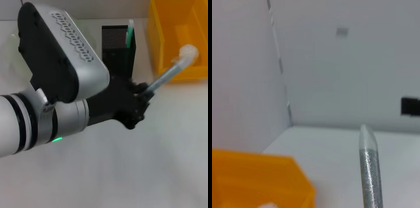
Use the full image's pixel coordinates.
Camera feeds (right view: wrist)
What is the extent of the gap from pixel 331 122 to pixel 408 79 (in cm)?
25.0

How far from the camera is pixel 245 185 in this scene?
0.49 meters

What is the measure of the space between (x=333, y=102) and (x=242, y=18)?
1.083ft

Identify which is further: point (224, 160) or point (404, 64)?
point (404, 64)

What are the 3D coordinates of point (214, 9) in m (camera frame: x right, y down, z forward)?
(-0.211, -0.198, 0.552)

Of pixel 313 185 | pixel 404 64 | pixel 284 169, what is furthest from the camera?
pixel 404 64

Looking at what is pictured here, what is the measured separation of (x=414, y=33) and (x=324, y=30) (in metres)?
0.22

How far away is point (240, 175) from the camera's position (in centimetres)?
48.4

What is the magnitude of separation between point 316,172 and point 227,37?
360 mm

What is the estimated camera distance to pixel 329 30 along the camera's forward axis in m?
0.69

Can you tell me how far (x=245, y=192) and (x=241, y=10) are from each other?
1.351ft

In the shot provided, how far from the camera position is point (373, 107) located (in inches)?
28.41

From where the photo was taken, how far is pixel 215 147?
0.57 m

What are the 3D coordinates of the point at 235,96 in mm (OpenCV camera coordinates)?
(-189, -17, 617)

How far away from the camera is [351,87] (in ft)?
2.37

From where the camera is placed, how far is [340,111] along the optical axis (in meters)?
0.76

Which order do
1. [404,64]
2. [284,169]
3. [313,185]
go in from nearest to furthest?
[284,169] → [313,185] → [404,64]

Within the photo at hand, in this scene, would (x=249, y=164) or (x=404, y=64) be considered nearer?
(x=249, y=164)

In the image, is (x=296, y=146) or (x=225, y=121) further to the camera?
(x=296, y=146)

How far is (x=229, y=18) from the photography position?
0.59 meters

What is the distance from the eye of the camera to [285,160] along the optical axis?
1.423 ft

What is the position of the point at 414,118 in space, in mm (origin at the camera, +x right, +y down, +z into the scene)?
(254, 38, 692)
